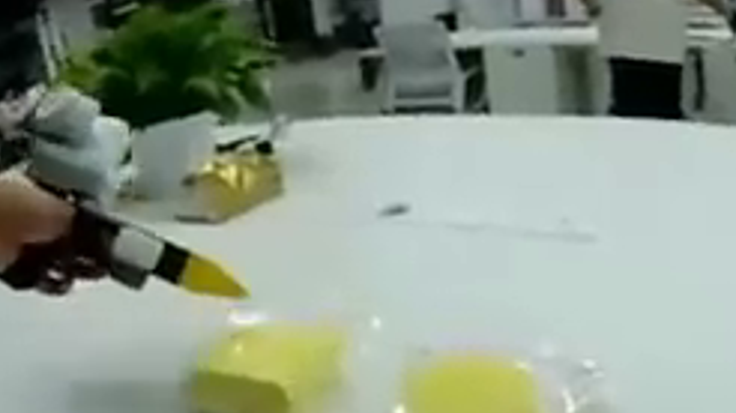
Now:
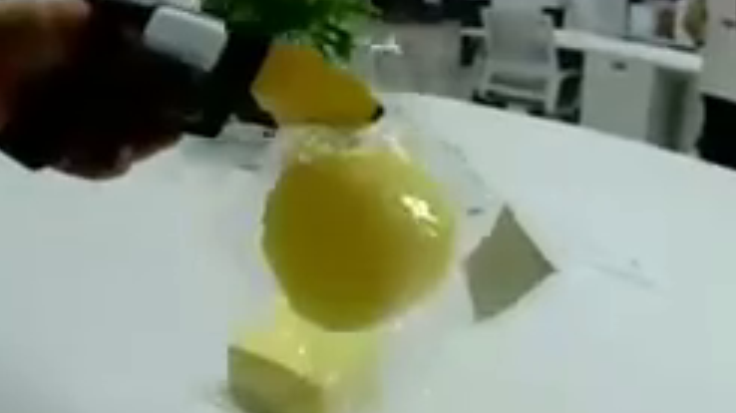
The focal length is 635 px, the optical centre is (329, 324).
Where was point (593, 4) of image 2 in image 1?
[482, 0]
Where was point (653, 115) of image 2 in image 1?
[561, 91]
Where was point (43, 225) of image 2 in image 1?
out of view
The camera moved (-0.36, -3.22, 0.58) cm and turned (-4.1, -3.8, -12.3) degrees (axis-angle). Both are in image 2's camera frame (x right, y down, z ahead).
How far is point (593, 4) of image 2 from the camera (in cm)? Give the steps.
Same point in image 1: (482, 0)
Lens distortion: too large to triangulate
Depth ~ 445.6 cm
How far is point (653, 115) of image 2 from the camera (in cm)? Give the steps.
Same point in image 1: (561, 91)
Lens distortion: too large to triangulate
Depth ~ 281.8 cm
